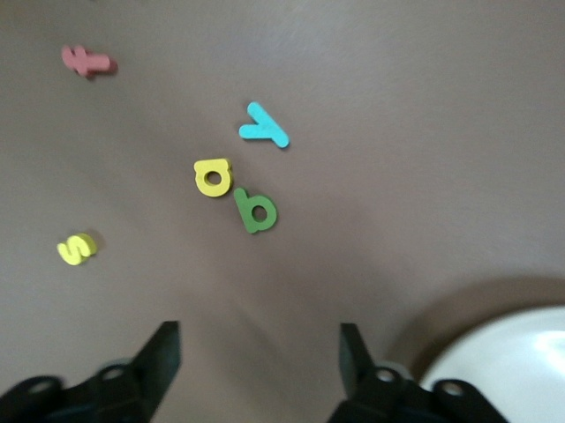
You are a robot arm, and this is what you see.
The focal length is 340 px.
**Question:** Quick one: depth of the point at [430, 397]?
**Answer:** 0.106 m

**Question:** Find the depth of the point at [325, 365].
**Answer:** 0.257 m

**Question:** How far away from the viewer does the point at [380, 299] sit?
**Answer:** 0.242 m

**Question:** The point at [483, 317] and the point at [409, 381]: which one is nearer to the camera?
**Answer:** The point at [409, 381]

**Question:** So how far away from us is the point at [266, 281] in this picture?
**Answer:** 0.249 m

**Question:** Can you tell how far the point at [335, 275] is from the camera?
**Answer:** 0.243 m

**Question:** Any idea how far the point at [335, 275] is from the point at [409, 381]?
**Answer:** 0.134 m

